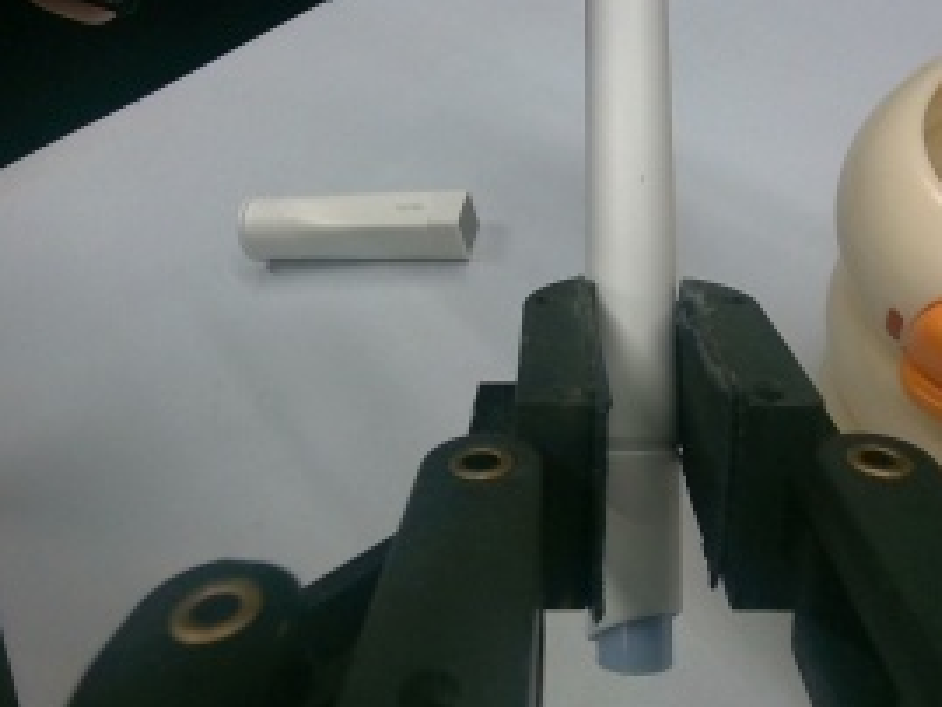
To touch the small white cap seen at (x=358, y=229), would the camera have to travel farther than the white pen seen at (x=628, y=145) is from it?
1. yes
2. no
1
A laser rangefinder at the camera fires one pulse that strikes both the small white cap seen at (x=358, y=229) and the white pen seen at (x=628, y=145). Does the reflection off the small white cap seen at (x=358, y=229) come back earlier?
1. yes
2. no
2
Turn the picture a quarter turn clockwise: would the small white cap seen at (x=358, y=229) be below or above the white pen seen at (x=628, y=145)?
1. below
2. above
2
